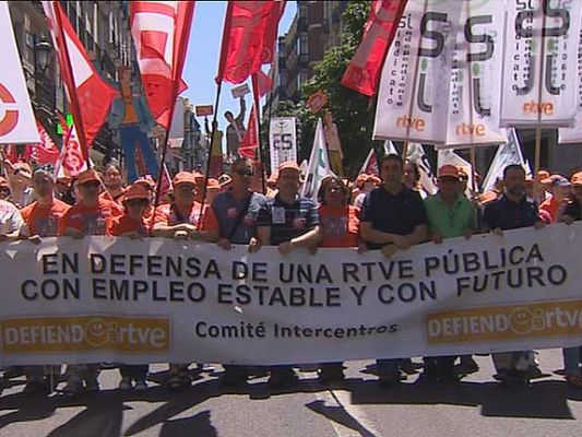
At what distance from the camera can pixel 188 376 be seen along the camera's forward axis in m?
7.73

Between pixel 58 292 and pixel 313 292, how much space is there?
207cm

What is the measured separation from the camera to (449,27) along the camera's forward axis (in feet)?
26.9

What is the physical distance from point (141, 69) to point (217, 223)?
148cm

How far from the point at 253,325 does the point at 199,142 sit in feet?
156

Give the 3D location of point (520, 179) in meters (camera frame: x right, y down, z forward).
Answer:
(1.93, -0.33, 7.75)

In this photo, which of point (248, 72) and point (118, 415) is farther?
point (248, 72)

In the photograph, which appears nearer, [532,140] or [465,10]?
[465,10]

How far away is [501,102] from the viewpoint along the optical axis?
324 inches

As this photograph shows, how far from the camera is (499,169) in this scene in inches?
501

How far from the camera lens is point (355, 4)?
35.0 meters

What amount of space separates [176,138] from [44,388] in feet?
27.8

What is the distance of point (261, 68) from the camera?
8355mm

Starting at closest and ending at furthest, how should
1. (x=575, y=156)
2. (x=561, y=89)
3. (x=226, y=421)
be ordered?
(x=226, y=421)
(x=561, y=89)
(x=575, y=156)

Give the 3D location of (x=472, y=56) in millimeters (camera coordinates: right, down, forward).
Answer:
(1639, -1467, 8313)

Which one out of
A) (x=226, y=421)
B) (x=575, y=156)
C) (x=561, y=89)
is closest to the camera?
(x=226, y=421)

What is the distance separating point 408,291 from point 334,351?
2.60 ft

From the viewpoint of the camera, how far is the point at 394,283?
7.62 m

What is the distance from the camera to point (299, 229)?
769cm

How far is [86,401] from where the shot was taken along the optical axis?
736cm

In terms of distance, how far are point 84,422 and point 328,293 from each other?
2216 millimetres

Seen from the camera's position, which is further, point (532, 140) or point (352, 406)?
point (532, 140)

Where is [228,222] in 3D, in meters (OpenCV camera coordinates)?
(-0.53, 0.03, 7.77)
